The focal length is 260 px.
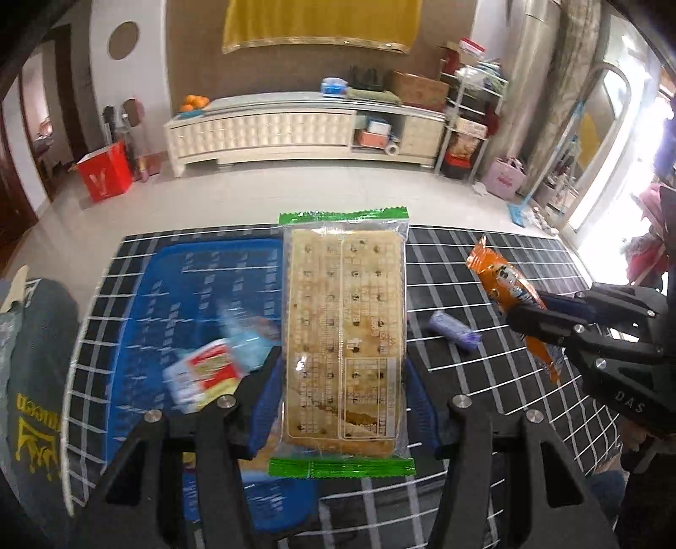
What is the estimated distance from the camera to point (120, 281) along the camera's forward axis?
347 millimetres

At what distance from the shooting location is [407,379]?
3.91 inches

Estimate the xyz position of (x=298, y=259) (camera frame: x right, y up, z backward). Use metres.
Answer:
(-0.020, 0.011, -0.119)

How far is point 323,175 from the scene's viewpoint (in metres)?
1.410

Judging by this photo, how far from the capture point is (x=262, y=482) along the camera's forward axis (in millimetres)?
212

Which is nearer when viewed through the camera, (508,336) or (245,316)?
(245,316)

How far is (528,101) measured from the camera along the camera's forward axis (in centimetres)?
107.2

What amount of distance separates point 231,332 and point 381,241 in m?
0.202

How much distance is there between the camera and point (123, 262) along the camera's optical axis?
0.372 m

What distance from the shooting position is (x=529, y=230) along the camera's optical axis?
136.4cm

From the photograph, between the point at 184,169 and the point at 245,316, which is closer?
the point at 245,316

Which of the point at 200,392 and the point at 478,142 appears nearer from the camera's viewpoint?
the point at 200,392

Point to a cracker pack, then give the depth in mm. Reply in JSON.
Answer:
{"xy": [343, 334], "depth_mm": 111}

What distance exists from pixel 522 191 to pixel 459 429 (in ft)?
7.008

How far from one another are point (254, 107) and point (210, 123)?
0.895ft

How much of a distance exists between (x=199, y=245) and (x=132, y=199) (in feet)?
5.270

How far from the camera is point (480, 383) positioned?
1.015 feet

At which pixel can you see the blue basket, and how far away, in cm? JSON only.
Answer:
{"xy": [169, 270], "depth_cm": 24.4}

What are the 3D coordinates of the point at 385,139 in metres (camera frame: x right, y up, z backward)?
(0.274, 0.897, -1.426)
